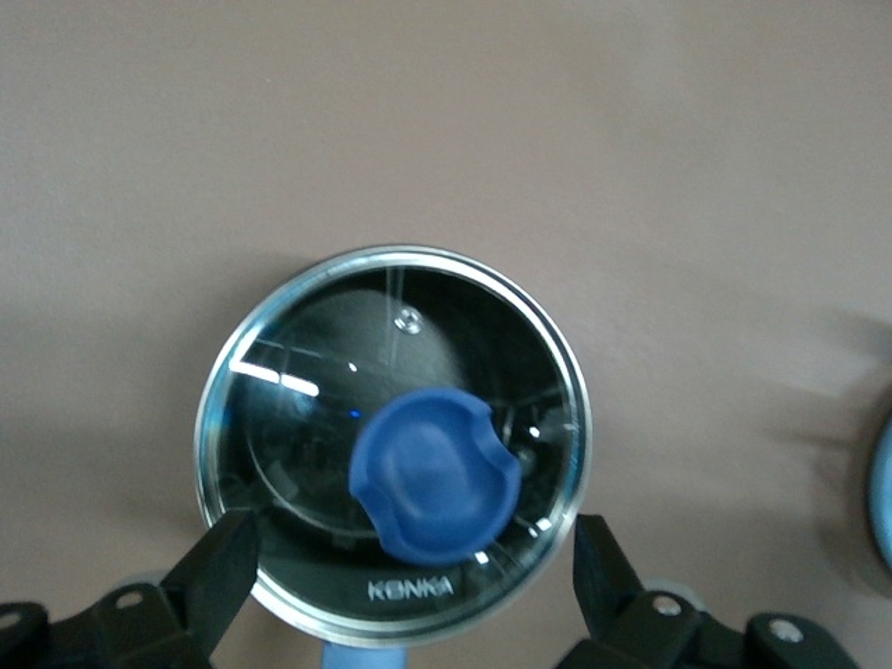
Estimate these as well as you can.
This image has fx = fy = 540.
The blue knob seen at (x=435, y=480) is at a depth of eight inches.
